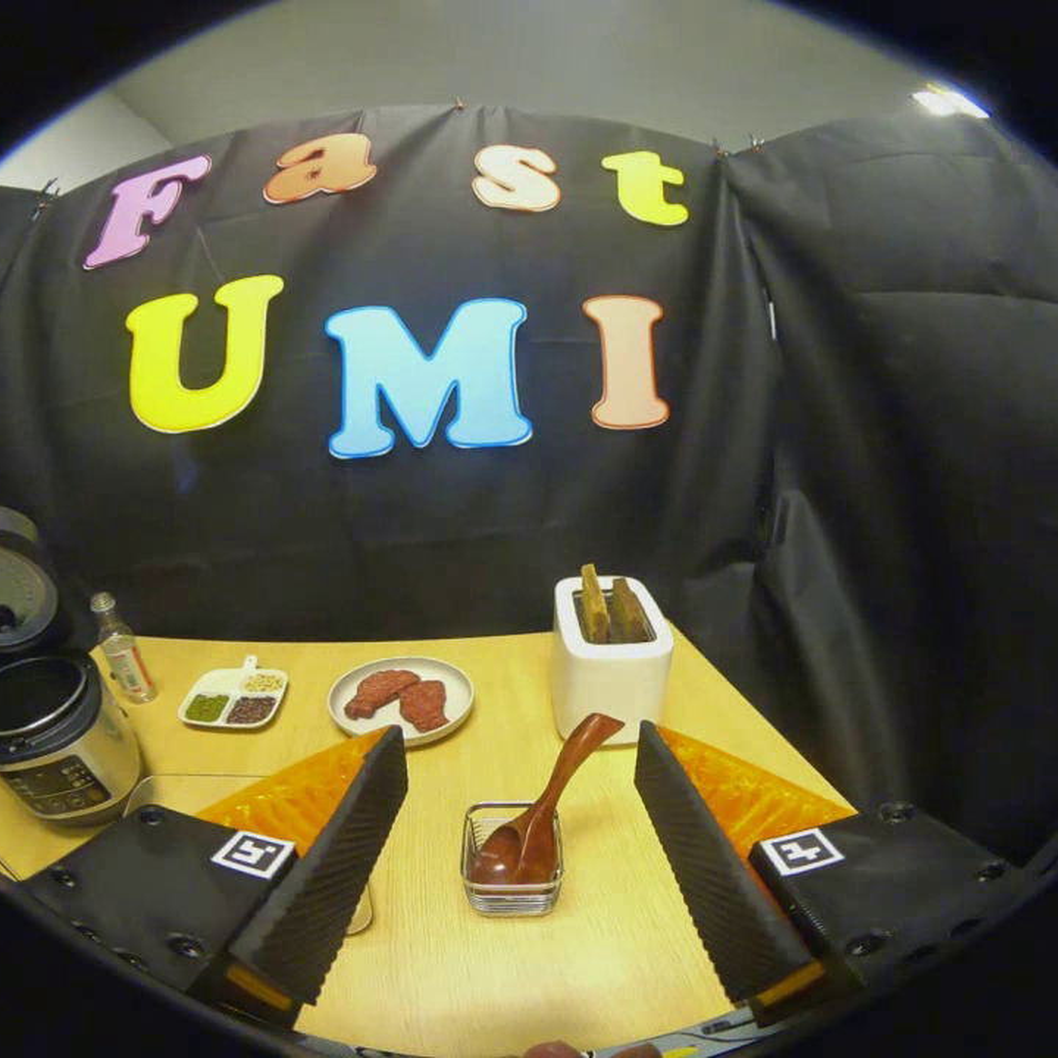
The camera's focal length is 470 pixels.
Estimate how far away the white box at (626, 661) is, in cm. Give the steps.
Physical size ≈ 12.5 cm
Opposite edges: (553, 658), (671, 663)
Size in the image = √((671 - 553)² + (663 - 658)²) = 118 px
Depth = focal length × physical size / size in the image = 470 × 12.5 / 118 = 49.8 cm
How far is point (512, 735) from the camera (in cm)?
52.8
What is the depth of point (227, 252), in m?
0.569
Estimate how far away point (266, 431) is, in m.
0.695
